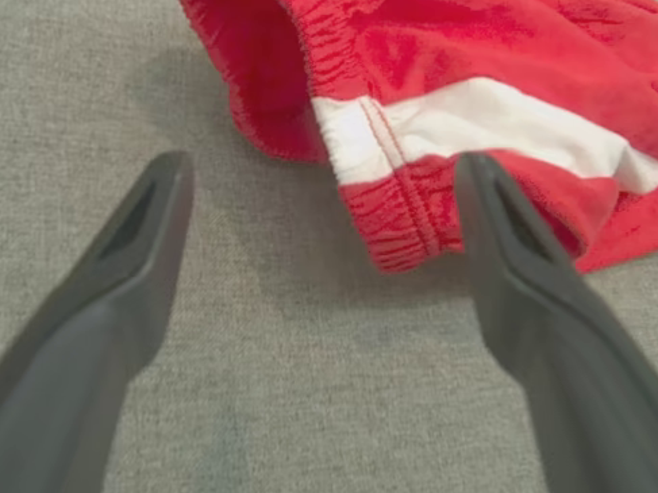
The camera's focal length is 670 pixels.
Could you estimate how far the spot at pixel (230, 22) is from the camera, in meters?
about 0.177 m
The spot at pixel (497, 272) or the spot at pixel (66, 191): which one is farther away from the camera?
the spot at pixel (66, 191)
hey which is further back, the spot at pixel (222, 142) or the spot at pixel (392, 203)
the spot at pixel (222, 142)
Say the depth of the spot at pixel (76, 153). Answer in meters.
about 0.183 m
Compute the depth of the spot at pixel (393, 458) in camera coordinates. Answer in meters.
about 0.195 m
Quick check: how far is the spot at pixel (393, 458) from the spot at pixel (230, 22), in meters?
about 0.130 m
